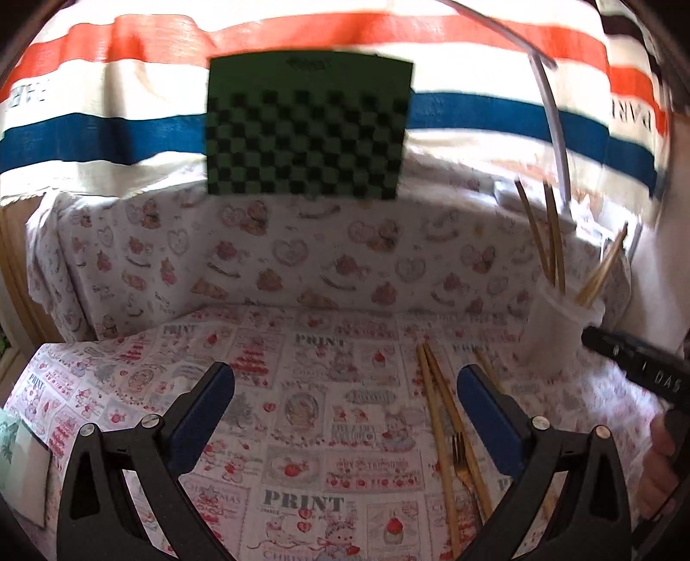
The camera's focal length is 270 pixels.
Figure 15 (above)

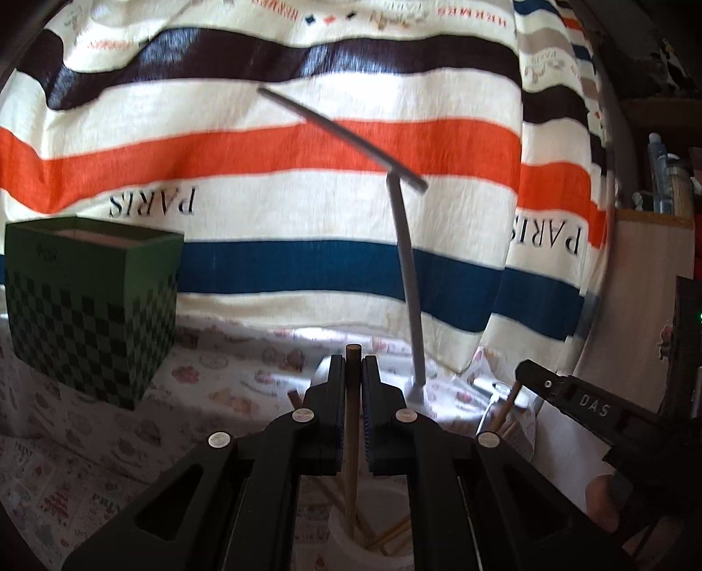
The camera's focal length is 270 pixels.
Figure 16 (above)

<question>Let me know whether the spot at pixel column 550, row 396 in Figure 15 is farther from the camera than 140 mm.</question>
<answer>yes</answer>
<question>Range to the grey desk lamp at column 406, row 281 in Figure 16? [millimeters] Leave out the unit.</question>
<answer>255</answer>
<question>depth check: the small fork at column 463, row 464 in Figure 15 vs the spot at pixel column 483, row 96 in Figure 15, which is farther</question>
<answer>spot at pixel column 483, row 96 in Figure 15</answer>
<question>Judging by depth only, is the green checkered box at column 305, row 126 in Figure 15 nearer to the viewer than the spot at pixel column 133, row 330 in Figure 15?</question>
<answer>yes</answer>
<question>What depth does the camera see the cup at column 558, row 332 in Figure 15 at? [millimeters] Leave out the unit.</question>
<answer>209</answer>
